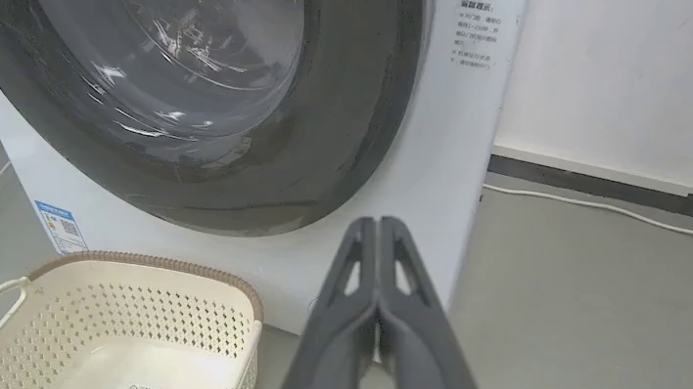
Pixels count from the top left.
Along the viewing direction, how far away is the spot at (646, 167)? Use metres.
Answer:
approximately 0.878 metres
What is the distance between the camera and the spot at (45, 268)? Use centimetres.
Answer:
approximately 58.4 centimetres
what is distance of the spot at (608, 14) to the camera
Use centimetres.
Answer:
approximately 76.2 centimetres
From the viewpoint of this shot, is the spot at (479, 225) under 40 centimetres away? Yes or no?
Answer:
no
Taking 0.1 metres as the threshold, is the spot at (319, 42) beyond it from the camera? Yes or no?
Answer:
yes
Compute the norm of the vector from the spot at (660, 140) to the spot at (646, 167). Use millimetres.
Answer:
approximately 61 millimetres
